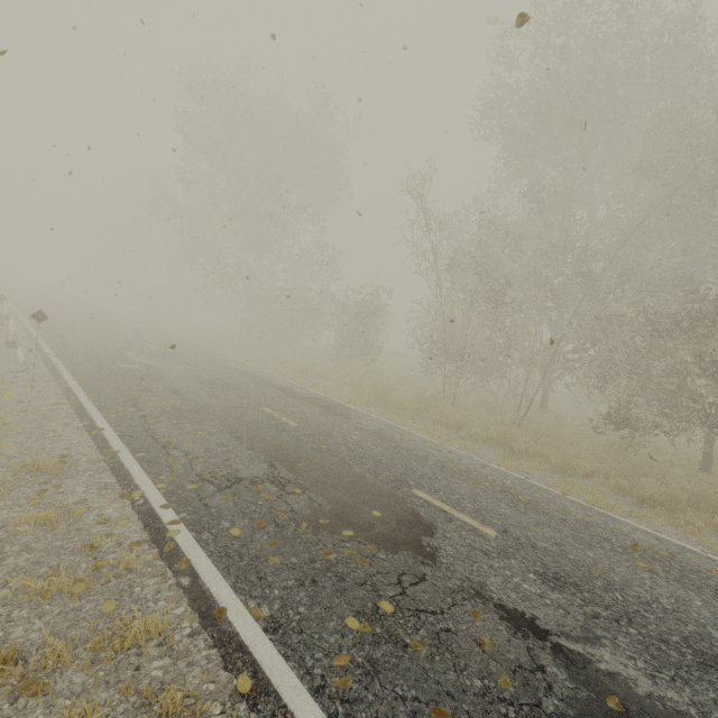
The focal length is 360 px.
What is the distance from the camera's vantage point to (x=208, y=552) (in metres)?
3.97

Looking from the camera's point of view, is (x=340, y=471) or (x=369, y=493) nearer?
(x=369, y=493)

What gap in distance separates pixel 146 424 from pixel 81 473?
6.29ft

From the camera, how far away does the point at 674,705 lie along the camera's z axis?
307 centimetres

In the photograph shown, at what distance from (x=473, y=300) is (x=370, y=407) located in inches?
246

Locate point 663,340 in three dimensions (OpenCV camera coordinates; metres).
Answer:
(10.29, -0.63, 12.12)

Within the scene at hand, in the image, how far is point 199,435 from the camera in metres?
7.04

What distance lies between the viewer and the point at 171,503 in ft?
15.6

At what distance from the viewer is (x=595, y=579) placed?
4.68 metres

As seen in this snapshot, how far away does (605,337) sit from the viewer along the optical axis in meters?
13.6

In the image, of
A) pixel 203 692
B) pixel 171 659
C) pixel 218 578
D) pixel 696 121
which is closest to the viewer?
pixel 203 692

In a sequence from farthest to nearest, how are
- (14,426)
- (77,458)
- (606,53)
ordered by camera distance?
1. (606,53)
2. (14,426)
3. (77,458)

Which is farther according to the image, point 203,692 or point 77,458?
point 77,458

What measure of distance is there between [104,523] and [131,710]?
2.33m

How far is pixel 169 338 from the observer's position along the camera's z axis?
2019cm

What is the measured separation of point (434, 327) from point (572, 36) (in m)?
12.1

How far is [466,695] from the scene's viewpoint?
9.39 feet

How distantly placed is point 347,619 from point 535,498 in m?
5.30

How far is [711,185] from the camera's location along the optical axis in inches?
428

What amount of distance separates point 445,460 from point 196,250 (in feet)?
82.9

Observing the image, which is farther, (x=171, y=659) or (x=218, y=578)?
(x=218, y=578)

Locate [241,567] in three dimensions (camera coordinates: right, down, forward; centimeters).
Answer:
(-125, 222, 384)

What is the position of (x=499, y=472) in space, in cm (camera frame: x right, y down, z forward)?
(331, 268, 845)
